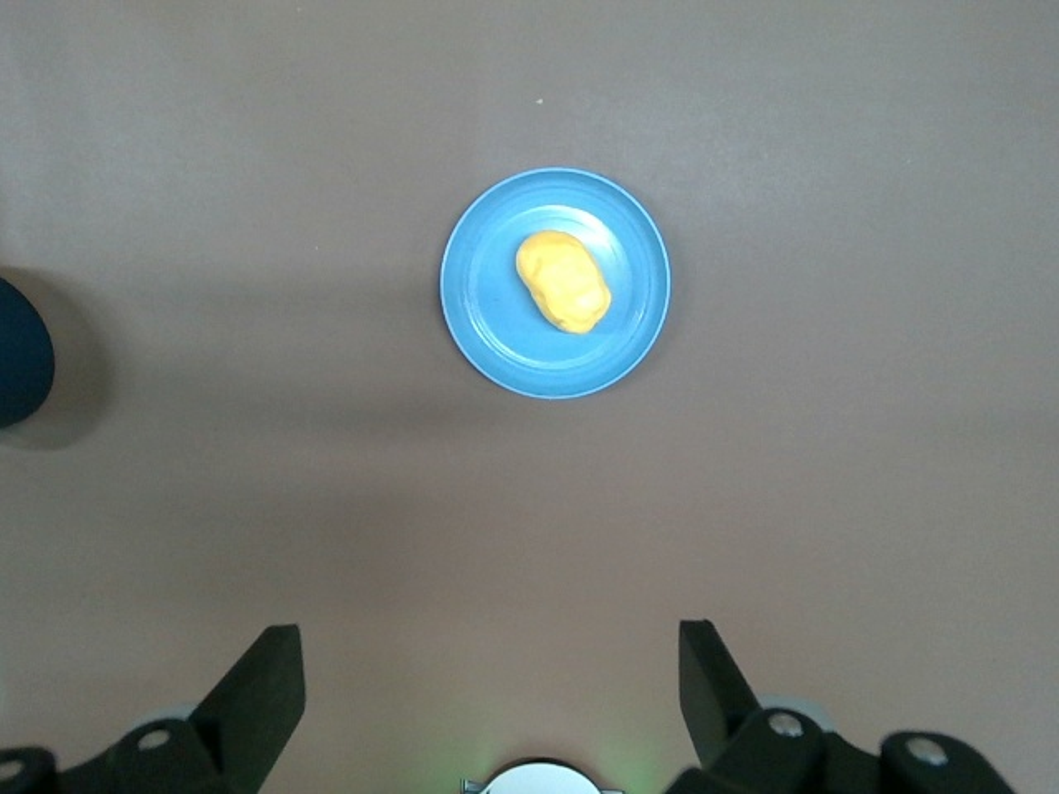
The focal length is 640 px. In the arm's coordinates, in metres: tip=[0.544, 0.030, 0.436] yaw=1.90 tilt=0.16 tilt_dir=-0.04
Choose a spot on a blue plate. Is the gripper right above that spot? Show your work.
Blue plate: pixel (502, 331)
Going straight down, the gripper lands at: (543, 342)
Gap right in the image ~ -0.037 m
Gap up in the image ~ 0.010 m
Image right, in the arm's axes = (cos(yaw), sin(yaw)) = (cos(1.90), sin(1.90)) = (-0.323, 0.946)
Image up, in the arm's axes = (-sin(yaw), cos(yaw)) = (-0.946, -0.323)
Move = gap right * image right + gap up * image up = -0.037 * (-0.323, 0.946) + 0.010 * (-0.946, -0.323) = (0.002, -0.038) m
Target = tip + move = (0.544, 0.030) + (0.002, -0.038) = (0.546, -0.008) m
Length of the move = sqrt(0.002**2 + (-0.038)**2) = 0.038 m
Lined up (within 0.02 m)? 0.038 >= 0.02, so no
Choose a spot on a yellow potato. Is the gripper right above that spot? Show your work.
Yellow potato: pixel (560, 273)
Going straight down, the gripper lands at: (543, 342)
Gap right in the image ~ 0.016 m
Gap up in the image ~ 0.064 m
Image right, in the arm's axes = (cos(yaw), sin(yaw)) = (cos(1.90), sin(1.90)) = (-0.323, 0.946)
Image up, in the arm's axes = (-sin(yaw), cos(yaw)) = (-0.946, -0.323)
Move = gap right * image right + gap up * image up = 0.016 * (-0.323, 0.946) + 0.064 * (-0.946, -0.323) = (-0.066, -0.006) m
Target = tip + move = (0.544, 0.030) + (-0.066, -0.006) = (0.478, 0.024) m
Length of the move = sqrt((-0.066)**2 + (-0.006)**2) = 0.066 m
Lined up (within 0.02 m)? 0.066 >= 0.02, so no
